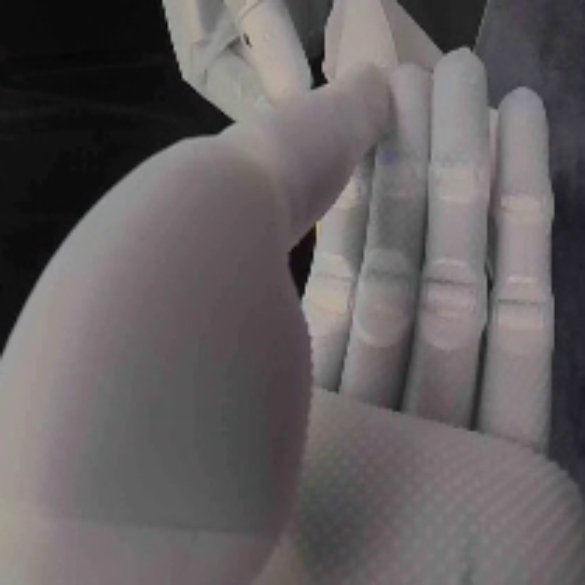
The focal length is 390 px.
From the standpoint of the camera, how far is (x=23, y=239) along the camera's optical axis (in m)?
0.936

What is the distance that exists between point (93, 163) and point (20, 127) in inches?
15.83

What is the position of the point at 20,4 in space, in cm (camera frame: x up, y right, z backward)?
(83.7, -102.6, -101.7)

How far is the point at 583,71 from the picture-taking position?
145 mm

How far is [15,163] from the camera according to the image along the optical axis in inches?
41.04

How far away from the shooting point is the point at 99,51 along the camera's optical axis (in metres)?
1.159

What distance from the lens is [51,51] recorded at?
1.158 metres

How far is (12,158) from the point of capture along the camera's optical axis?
3.459ft

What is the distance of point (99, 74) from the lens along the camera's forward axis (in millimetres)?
1208

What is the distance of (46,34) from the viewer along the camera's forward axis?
3.634ft

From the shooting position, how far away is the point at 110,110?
3.806 ft

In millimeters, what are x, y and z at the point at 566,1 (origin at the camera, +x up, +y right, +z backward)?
(115, 151, -147)

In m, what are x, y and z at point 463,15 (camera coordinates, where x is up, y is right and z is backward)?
(0.188, 0.156, -0.279)

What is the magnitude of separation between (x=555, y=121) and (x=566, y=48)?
0.033 m
